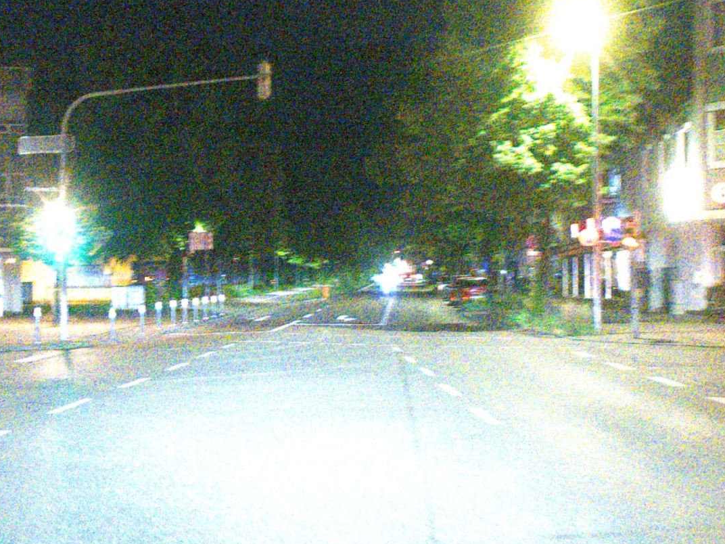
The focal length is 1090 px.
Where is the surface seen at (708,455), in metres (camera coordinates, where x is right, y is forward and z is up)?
(3.12, 10.17, -1.57)

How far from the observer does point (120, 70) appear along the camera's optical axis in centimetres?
5135

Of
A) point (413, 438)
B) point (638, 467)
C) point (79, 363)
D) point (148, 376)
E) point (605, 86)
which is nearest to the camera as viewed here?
point (638, 467)

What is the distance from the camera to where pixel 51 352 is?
24429 mm

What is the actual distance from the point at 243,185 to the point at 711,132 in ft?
92.8

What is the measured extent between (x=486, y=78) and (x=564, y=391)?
62.0 ft

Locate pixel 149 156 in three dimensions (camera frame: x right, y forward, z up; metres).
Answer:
(-10.06, 50.85, 5.18)

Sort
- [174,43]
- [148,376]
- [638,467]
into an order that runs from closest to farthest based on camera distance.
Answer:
[638,467] → [148,376] → [174,43]

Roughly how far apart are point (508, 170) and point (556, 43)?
405cm

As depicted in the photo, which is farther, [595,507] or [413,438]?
[413,438]

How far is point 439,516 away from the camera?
23.8 ft

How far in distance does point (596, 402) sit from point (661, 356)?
8.84 meters

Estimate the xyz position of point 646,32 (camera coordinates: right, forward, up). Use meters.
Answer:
(8.42, 33.34, 6.83)

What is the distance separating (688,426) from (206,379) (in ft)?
24.3

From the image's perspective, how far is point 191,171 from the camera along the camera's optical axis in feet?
168

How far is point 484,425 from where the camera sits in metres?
11.9

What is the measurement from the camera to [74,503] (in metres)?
7.42

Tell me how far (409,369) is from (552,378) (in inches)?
107

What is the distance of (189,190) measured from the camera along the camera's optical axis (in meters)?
55.4

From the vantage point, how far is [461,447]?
400 inches

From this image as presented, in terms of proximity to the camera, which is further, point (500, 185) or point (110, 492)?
point (500, 185)

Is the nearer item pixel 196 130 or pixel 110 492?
pixel 110 492

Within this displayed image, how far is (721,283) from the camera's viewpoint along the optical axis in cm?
3464
